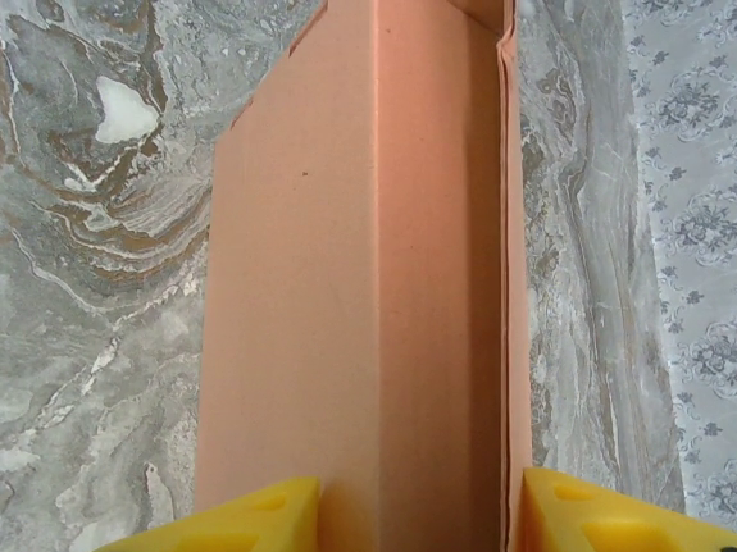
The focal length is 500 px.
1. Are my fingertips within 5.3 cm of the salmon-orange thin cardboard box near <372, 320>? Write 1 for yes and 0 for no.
1
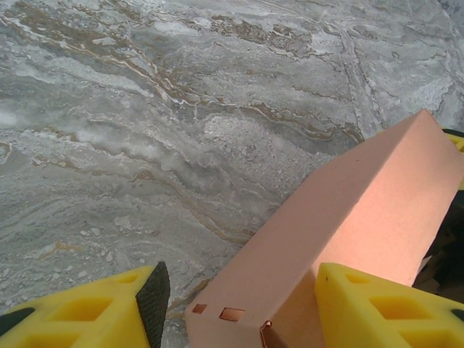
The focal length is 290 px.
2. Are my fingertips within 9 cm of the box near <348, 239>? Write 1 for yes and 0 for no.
1
